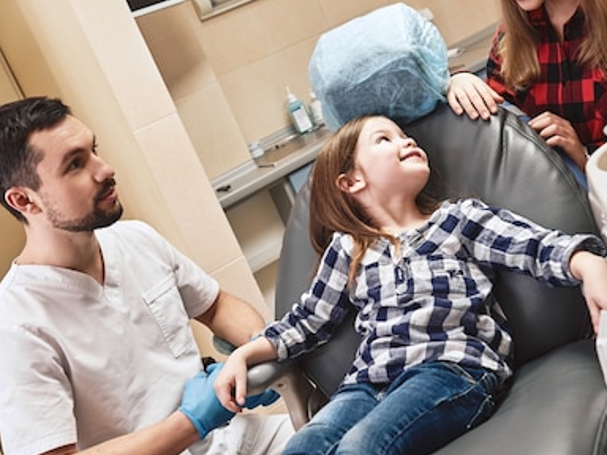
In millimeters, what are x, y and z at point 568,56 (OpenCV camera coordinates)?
(529, -342, 1544)

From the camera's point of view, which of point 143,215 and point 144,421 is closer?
point 144,421

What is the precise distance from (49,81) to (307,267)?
5.38ft

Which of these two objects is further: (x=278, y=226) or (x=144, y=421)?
(x=278, y=226)

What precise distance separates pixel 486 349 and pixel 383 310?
0.72 ft

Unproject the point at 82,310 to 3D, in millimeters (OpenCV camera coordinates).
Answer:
(-454, 170, 1669)

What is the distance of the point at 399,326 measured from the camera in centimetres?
146

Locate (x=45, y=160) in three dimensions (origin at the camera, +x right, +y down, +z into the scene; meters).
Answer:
(-0.53, -0.14, 1.65)

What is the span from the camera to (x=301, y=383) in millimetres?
1648

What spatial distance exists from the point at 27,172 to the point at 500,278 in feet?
3.20

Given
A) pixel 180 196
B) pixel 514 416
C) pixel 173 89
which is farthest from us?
pixel 173 89

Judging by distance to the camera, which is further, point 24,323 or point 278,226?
point 278,226

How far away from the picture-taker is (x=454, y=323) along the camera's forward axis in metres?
1.42

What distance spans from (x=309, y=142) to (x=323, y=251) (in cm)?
160

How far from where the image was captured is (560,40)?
1559 millimetres

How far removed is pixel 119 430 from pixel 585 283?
985 millimetres

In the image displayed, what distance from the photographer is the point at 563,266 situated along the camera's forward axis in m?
1.26

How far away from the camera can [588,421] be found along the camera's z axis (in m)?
1.11

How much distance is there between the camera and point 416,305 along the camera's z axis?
1.48 metres

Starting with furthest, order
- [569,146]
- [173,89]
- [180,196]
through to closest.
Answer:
1. [173,89]
2. [180,196]
3. [569,146]

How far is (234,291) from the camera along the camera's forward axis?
2802 millimetres

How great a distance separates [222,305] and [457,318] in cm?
71

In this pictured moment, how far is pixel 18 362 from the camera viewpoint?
59.6 inches
